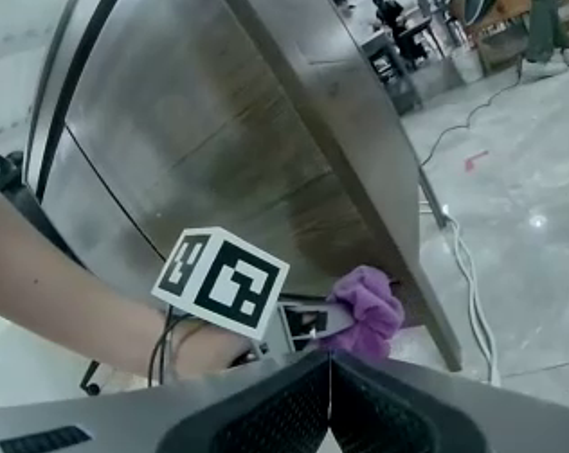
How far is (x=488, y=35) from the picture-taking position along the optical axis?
1583 millimetres

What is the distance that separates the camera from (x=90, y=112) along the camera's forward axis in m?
0.360

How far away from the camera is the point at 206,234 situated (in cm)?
21.0

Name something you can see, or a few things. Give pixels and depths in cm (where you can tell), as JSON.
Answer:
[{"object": "white cable", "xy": [469, 270]}, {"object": "cloth", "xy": [368, 308], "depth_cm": 26.8}, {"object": "cabinet door", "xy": [240, 103], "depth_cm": 25.4}]

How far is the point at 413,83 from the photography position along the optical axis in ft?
7.248

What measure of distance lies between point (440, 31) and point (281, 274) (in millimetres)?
3272

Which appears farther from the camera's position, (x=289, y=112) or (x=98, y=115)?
(x=98, y=115)

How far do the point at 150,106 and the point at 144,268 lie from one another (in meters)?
0.347

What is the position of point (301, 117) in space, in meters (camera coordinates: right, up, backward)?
(0.014, 0.098, -0.236)

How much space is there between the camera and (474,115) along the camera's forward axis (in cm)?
116.5

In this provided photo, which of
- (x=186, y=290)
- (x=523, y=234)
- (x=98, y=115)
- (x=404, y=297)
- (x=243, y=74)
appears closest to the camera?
(x=186, y=290)

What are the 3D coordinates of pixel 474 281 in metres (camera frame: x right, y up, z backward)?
(0.365, -0.111, -0.450)

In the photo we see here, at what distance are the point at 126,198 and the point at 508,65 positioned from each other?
269.4cm

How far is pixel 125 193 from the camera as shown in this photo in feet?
1.408

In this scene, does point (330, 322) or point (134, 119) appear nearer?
point (330, 322)

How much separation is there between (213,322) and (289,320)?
0.236 ft

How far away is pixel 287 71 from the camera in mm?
217

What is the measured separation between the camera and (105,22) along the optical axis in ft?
0.868
